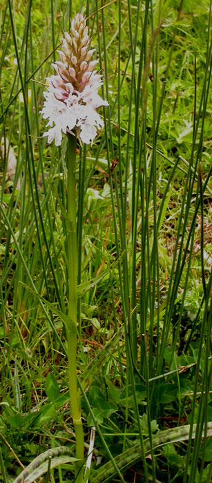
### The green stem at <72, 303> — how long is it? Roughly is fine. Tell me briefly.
That's around 20 centimetres.

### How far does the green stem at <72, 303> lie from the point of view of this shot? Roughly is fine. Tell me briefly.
Approximately 46 centimetres.

